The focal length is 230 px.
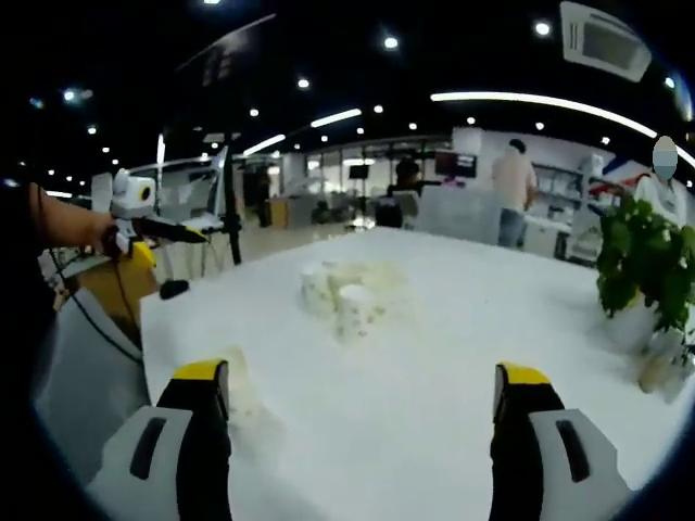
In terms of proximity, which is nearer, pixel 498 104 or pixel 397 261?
pixel 397 261

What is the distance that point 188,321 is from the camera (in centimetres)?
37.3

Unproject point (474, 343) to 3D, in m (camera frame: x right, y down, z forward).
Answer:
(0.191, 0.131, 0.329)

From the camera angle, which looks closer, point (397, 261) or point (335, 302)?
point (335, 302)

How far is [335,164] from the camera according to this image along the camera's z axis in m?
5.48

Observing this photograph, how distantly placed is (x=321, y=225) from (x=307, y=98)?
306.4 centimetres

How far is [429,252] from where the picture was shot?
83.2 centimetres

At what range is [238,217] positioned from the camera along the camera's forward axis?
79.4 centimetres

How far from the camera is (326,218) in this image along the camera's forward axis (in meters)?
5.66

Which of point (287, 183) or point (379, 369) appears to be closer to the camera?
point (379, 369)

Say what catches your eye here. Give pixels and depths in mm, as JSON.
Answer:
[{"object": "white table", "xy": [456, 358], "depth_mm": 300}]

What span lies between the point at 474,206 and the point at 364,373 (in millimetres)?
1011

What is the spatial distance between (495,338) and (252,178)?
614.1 cm

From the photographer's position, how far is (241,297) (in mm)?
486

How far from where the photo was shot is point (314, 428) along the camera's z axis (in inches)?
7.86

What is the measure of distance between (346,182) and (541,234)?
4.61 m

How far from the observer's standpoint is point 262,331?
370 mm

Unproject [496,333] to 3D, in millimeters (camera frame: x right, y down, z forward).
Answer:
(249, 125, 346)
